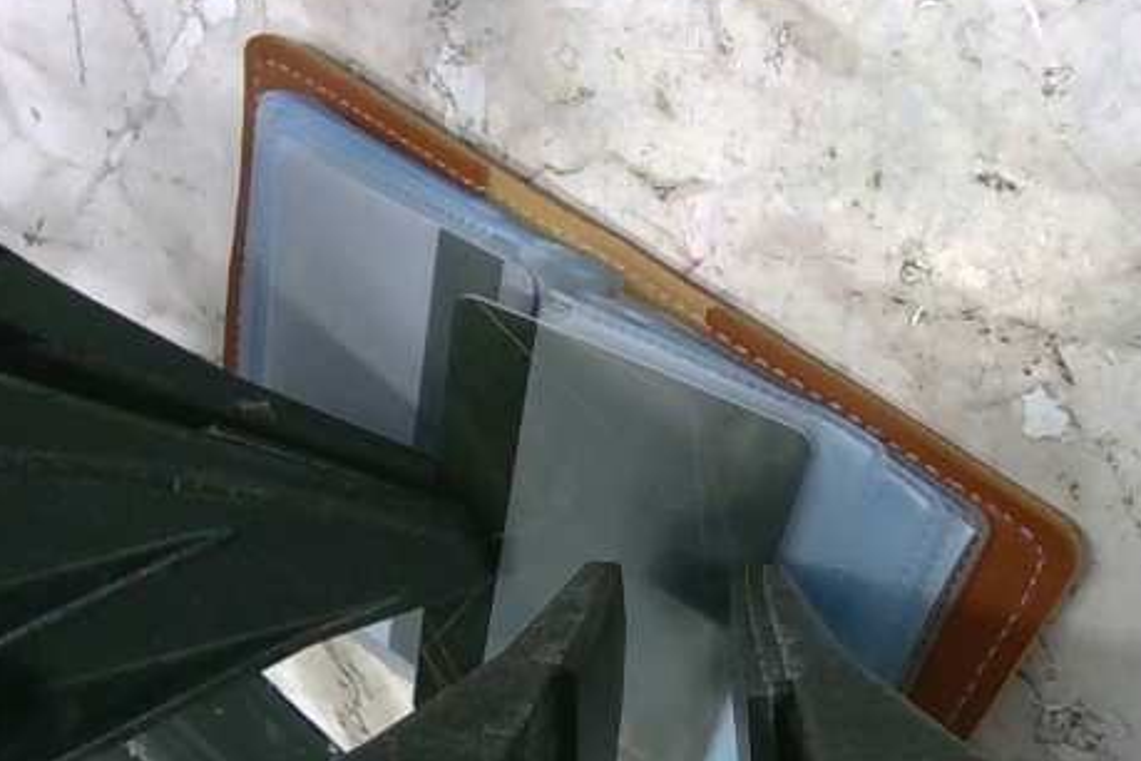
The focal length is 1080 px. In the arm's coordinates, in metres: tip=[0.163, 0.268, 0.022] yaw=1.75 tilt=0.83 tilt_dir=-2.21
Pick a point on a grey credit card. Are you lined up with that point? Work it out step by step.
Grey credit card: at (647, 476)
Going straight down, the gripper lands at: (704, 573)
Offset right in the image ≈ -0.009 m
Offset up in the image ≈ 0.013 m
Image right, in the arm's axes = (cos(yaw), sin(yaw)) = (cos(1.75), sin(1.75)) = (-0.178, 0.984)
Image up, in the arm's axes = (-sin(yaw), cos(yaw)) = (-0.984, -0.178)
Move = offset right * image right + offset up * image up = -0.009 * (-0.178, 0.984) + 0.013 * (-0.984, -0.178) = (-0.011, -0.011) m
New position = tip + move = (0.163, 0.268) + (-0.011, -0.011) = (0.152, 0.257) m
Length of the move = sqrt((-0.011)^2 + (-0.011)^2) = 0.016 m
Lined up (within 0.02 m)? 0.016 < 0.02, so yes
